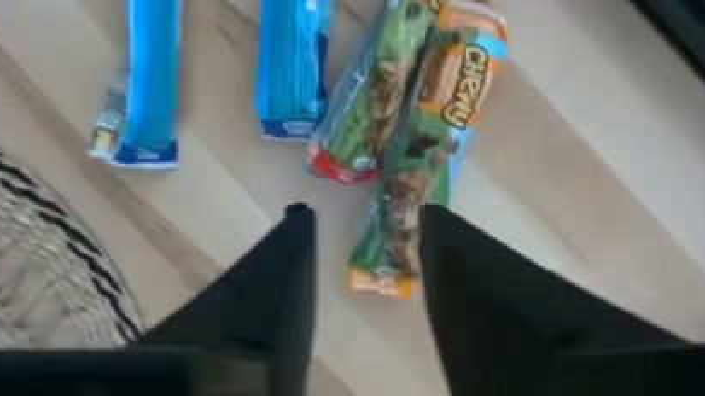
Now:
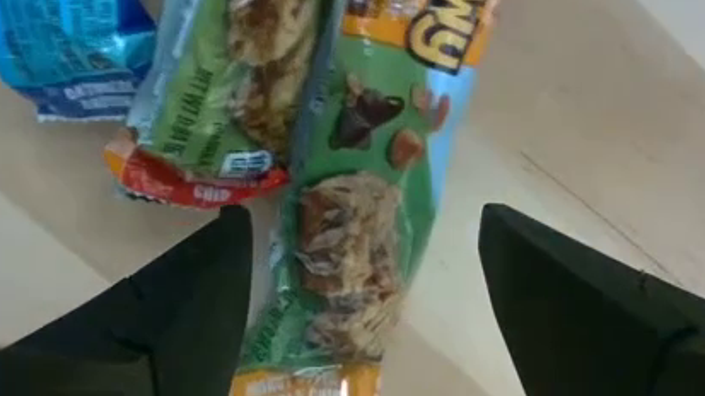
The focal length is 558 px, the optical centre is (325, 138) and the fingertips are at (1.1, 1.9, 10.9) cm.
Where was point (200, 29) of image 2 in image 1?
[357, 101]
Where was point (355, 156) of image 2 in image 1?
[416, 162]
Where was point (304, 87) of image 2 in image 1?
[396, 130]
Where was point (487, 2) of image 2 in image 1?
[478, 100]
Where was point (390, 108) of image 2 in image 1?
[434, 141]
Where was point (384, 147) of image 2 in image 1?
[429, 159]
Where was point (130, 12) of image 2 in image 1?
[320, 91]
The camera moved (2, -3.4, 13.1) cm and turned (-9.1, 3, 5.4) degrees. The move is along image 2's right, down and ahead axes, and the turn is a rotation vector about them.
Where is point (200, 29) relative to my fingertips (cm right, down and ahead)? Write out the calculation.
Same point in image 1: (357, 101)
Lens distortion: small
Corrected for the turn = (357, 101) rotated by (9.1, -3, -5.4) degrees = (320, 9)
Parallax in x = 320 − 200 = 120 px
Pixels from centre = 320 − 325 = -5 px
Depth = (focal length × move right − pixels from centre × move ahead) ÷ parallax = (558 × 2 − (-5) × 13.1) ÷ 120 = (1116 − (-65.5)) ÷ 120 = 1181.5 ÷ 120 = 9.8 cm
Right of the camera = (x − centre x) × depth ÷ focal length = (200 − 325) × 9.8 ÷ 558 = -2.2 cm
Down from the camera = (y − centre y) × depth ÷ focal length = (29 − 138) × 9.8 ÷ 558 = -1.9 cm
Offset = (right, down, depth) − fingertips = (-2.2, -1.9, 9.8) − (1.1, 1.9, 10.9) = (-3.3, -3.8, -1.1) cm
Between the fingers? no
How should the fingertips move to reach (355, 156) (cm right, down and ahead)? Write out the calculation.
Same point in image 1: (416, 162)
Lens distortion: small
Corrected for the turn = (416, 162) rotated by (9.1, -3, -5.4) degrees = (384, 66)
Parallax in y = 66 − 156 = -90 px
Pixels from centre = 66 − 138 = -72 px
Depth = (focal length × move down − pixels from centre × move ahead) ÷ parallax = (558 × (-3.4) − (-72) × 13.1) ÷ (-90) = (-1897.2 − (-943.2)) ÷ (-90) = -954 ÷ (-90) = 10.6 cm
Right of the camera = (x − centre x) × depth ÷ focal length = (355 − 325) × 10.6 ÷ 558 = 0.6 cm
Down from the camera = (y − centre y) × depth ÷ focal length = (156 − 138) × 10.6 ÷ 558 = 0.3 cm
Offset = (right, down, depth) − fingertips = (0.6, 0.3, 10.6) − (1.1, 1.9, 10.9) = (-0.5, -1.6, -0.3) cm
Between the fingers? maybe
